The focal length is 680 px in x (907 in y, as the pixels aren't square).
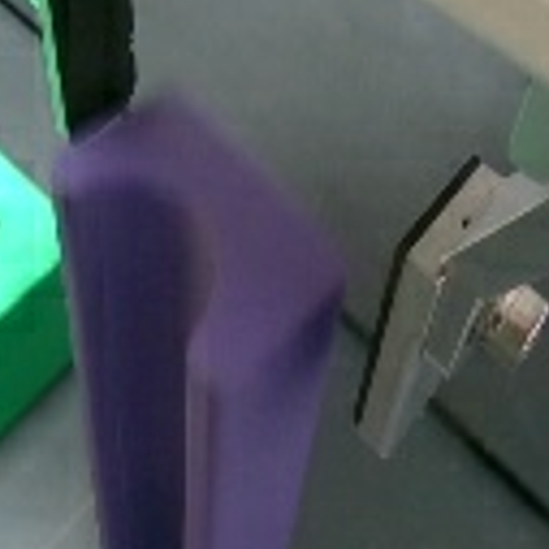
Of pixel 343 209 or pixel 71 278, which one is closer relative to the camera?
pixel 71 278

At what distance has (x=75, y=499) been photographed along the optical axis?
26.2 cm

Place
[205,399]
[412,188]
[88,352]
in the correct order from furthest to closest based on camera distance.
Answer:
1. [412,188]
2. [88,352]
3. [205,399]

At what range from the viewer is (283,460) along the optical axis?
15.6 centimetres

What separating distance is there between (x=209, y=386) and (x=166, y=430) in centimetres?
8.1

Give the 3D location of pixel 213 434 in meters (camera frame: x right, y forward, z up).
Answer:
(-0.012, 0.126, -0.023)

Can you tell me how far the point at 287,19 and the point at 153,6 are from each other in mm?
83

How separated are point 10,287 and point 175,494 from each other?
9.3cm

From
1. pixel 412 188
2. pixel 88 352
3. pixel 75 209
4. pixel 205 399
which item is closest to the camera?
pixel 205 399

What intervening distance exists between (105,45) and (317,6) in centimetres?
20.2

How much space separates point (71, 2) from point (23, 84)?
279 millimetres

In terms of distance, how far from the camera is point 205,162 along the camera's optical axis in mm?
147

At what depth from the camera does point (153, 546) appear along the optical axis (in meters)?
0.235

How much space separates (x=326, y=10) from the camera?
333 millimetres

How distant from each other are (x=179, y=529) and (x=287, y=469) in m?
0.081

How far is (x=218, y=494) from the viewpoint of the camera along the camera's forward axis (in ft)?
0.456

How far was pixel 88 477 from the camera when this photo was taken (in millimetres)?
268

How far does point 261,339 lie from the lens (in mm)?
124

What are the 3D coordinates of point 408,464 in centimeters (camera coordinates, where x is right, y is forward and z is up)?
(5.6, 29.0, -6.1)

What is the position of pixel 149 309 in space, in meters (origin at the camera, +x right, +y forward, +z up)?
(-0.031, 0.165, -0.006)

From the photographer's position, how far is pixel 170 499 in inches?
8.53

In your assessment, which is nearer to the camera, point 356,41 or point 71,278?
point 71,278

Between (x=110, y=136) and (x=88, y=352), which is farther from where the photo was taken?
(x=88, y=352)
